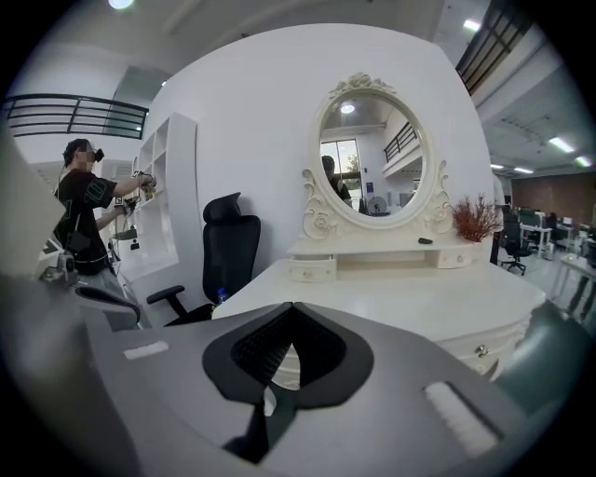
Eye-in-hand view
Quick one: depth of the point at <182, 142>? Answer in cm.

~79.9 cm.

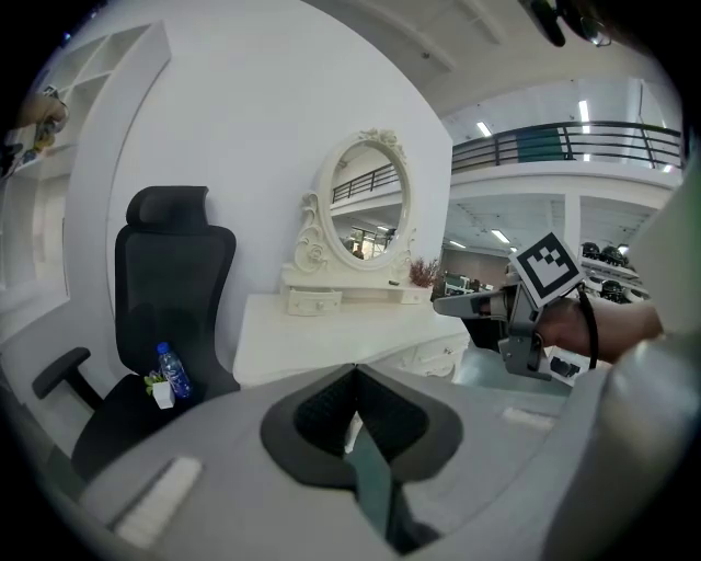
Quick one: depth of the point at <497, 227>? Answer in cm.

~322.3 cm.

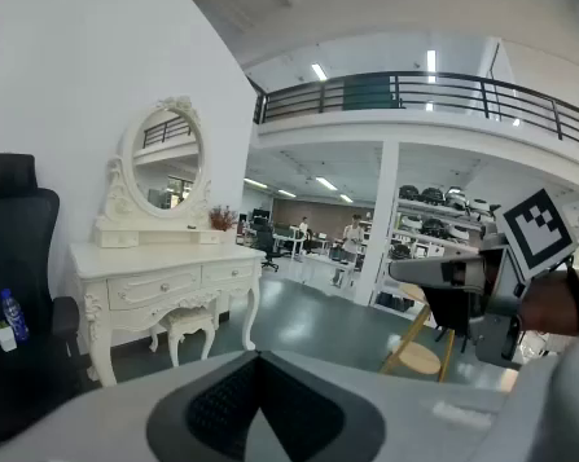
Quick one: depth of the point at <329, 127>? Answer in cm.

~298.6 cm.

